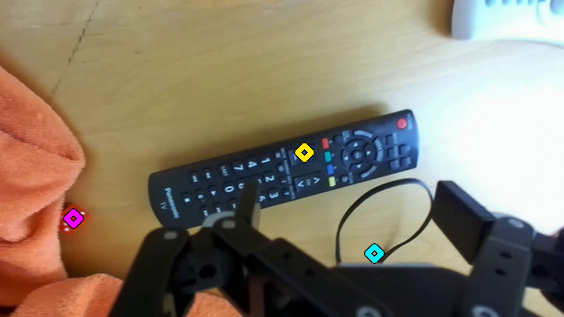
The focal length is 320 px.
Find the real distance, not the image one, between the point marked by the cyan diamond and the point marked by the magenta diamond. approximately 26.1 centimetres
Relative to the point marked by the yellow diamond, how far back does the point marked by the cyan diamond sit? approximately 7.0 centimetres
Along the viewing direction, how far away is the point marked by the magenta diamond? approximately 25.1 centimetres
